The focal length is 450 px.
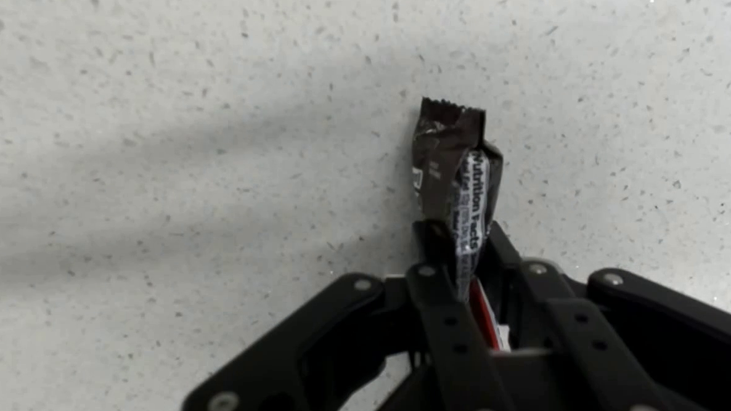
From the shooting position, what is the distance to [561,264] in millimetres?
190

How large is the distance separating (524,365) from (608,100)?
11.9 centimetres

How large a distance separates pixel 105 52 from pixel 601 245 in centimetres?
20.2

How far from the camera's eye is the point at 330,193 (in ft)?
0.569

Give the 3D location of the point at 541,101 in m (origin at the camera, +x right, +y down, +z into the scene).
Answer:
(0.065, -0.039, 0.165)

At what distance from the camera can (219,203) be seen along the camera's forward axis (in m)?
0.172

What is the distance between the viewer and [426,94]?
162 millimetres

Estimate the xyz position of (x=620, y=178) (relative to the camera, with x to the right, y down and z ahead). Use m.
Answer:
(0.102, -0.011, 0.178)

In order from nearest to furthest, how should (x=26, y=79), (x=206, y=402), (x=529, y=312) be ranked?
(x=206, y=402) → (x=529, y=312) → (x=26, y=79)

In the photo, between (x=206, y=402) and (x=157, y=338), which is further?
(x=157, y=338)

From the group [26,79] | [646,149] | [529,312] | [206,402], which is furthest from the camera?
[646,149]

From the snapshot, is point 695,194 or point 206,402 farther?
point 695,194

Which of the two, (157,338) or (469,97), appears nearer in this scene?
(469,97)

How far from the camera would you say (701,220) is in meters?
0.187

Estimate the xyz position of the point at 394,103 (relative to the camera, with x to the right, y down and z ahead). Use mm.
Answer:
(10, -37, 162)

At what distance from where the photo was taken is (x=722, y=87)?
167mm

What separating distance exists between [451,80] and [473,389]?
0.115 meters

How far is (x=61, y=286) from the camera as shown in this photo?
181 mm

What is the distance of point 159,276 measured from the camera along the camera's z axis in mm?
182

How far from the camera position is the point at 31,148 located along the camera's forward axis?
161mm

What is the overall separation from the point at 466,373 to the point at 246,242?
119 millimetres

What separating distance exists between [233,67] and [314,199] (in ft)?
0.181

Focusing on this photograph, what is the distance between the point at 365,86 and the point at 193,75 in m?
0.059
